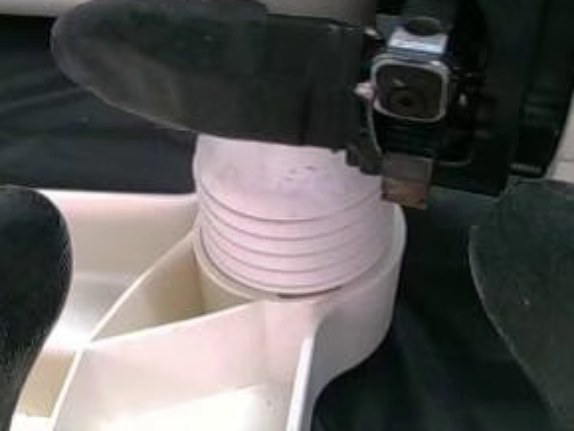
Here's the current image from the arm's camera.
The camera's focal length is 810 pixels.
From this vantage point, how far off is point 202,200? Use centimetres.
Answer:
20.1
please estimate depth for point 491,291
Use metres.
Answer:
0.103
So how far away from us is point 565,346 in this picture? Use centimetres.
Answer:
8.5
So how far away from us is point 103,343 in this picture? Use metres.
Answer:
0.204
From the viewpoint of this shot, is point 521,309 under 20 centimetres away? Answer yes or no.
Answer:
Yes.
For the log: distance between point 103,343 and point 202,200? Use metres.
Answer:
0.044
